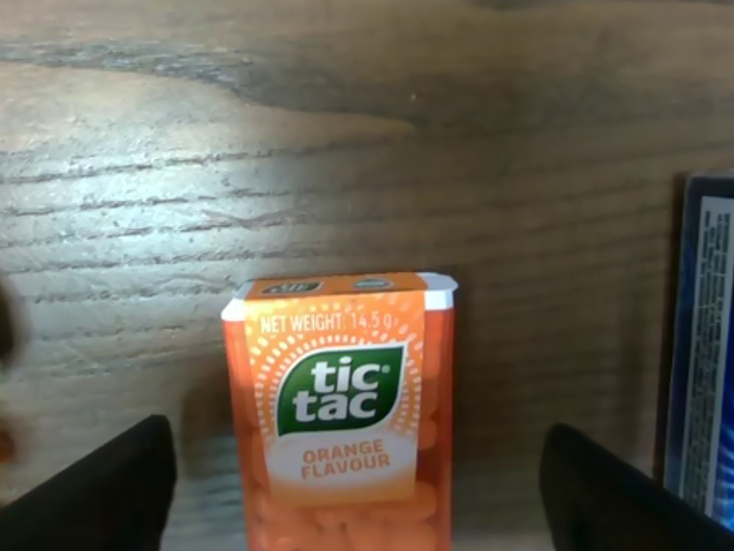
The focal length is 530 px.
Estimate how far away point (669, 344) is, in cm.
10.2
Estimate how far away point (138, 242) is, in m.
0.093
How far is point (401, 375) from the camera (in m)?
0.083
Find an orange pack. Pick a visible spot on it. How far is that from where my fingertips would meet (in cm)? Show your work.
Where the fingertips would meet: at (348, 455), depth ≈ 9.6 cm
Orange pack: at (337, 341), depth ≈ 8.1 cm
Forward = object depth - fingertip depth = 8.1 - 9.6 = -1.5 cm
Right of the fingertips ≈ -0.2 cm
Down from the fingertips ≈ -2.3 cm
Straight-line distance = √(forward² + right² + down²) = √((-1.5)² + (-0.2)² + (-2.3)²) = 2.8 cm
